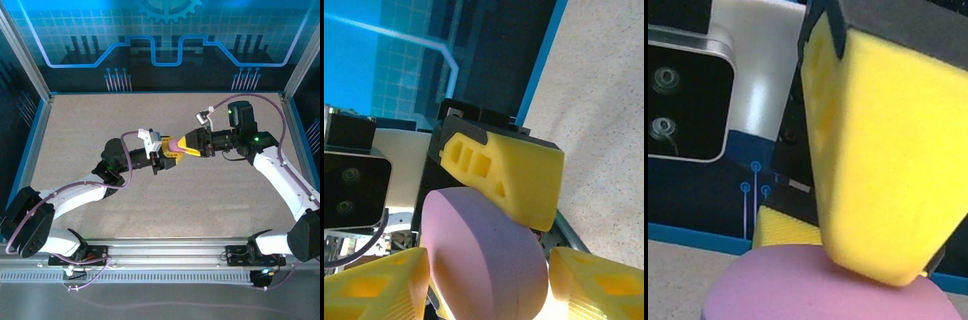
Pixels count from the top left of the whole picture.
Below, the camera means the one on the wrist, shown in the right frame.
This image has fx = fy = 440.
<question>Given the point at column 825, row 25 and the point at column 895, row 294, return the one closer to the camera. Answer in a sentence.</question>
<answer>Out of the point at column 825, row 25 and the point at column 895, row 294, closest to the camera is the point at column 895, row 294.</answer>
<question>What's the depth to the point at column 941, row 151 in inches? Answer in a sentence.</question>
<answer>The camera is separated from the point at column 941, row 151 by 2.6 in.</answer>
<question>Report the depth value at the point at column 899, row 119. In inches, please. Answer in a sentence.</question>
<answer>The point at column 899, row 119 is at a depth of 2.7 in.</answer>
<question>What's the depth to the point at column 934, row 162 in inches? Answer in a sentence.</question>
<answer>Looking through the camera, the point at column 934, row 162 is about 2.6 in away.</answer>
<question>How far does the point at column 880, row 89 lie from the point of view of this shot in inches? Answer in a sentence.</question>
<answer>From the viewpoint of this photo, the point at column 880, row 89 is 2.7 in away.</answer>
